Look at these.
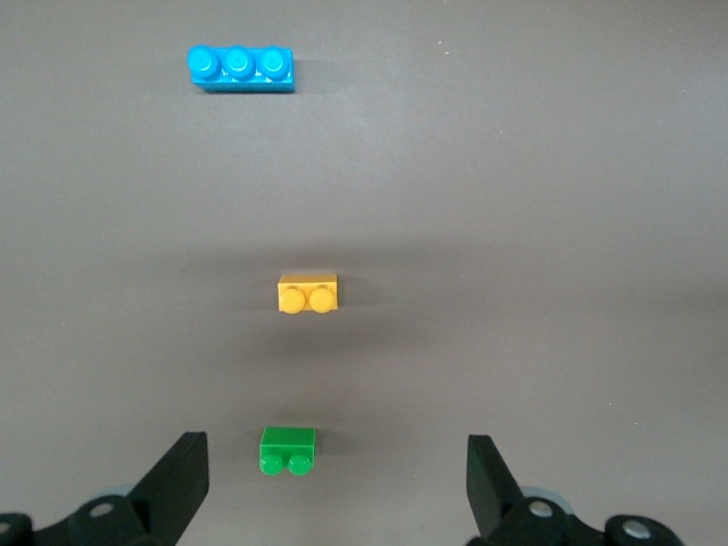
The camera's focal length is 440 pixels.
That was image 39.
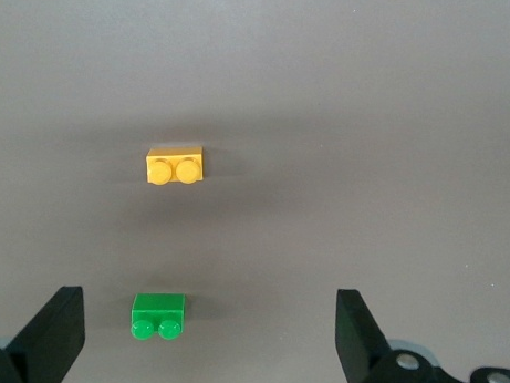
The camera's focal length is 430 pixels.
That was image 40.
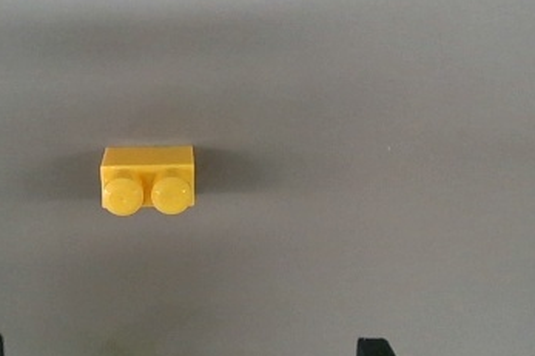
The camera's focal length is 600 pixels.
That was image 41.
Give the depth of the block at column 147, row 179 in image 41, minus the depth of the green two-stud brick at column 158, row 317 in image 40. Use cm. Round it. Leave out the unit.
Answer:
-12
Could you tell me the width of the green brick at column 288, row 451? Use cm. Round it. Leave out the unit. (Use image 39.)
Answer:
6
